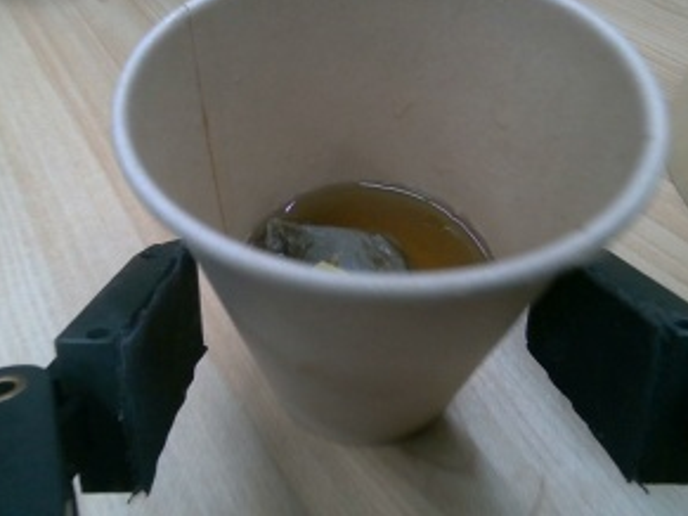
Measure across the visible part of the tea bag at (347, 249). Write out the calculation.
Physical size ≈ 3.0 cm
Edges: (264, 237), (404, 258)
Size in pixels = sqrt((404 - 264)^2 + (258 - 237)^2) = 142 px
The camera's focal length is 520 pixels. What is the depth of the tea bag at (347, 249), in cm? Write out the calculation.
Depth = focal length * physical size / size in pixels = 520 * 3.0 / 142 = 11.0 cm
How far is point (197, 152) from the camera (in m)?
0.09
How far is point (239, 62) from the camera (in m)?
0.09
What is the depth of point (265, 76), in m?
0.09
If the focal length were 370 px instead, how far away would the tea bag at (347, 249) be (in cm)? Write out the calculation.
Depth = focal length * physical size / size in pixels = 370 * 3.0 / 142 = 7.8 cm
